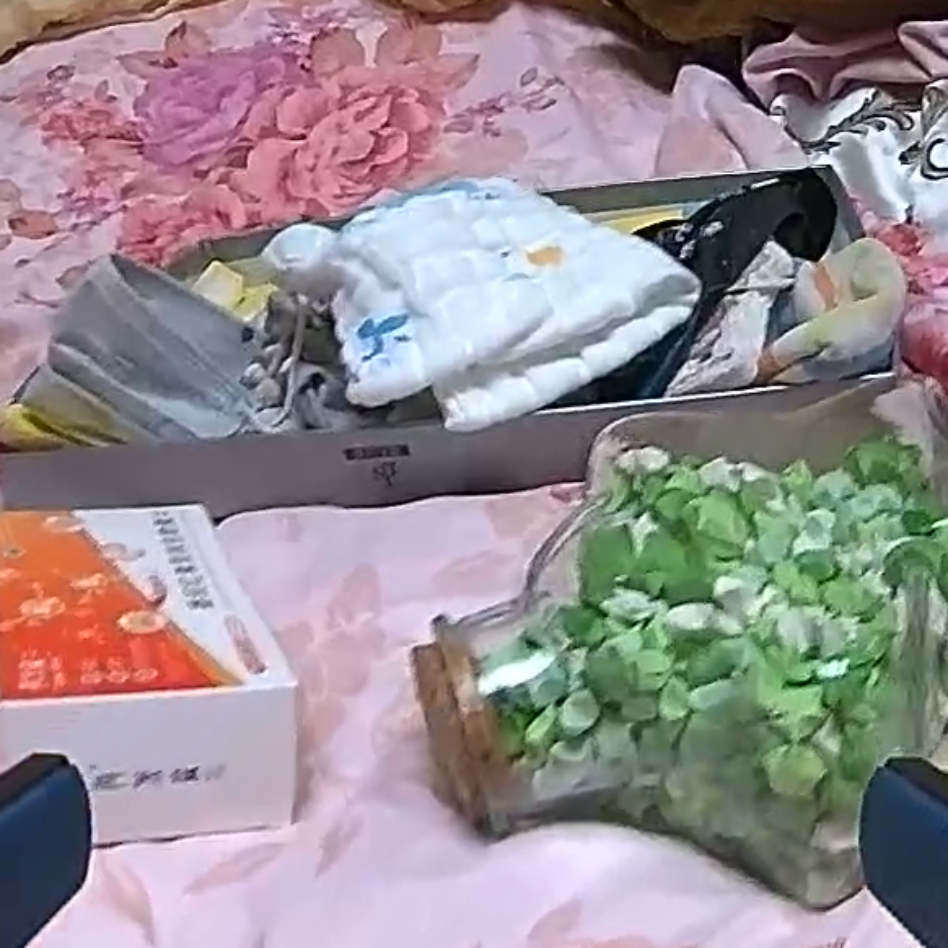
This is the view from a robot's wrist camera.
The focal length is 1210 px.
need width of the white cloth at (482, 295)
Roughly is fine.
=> 12 centimeters
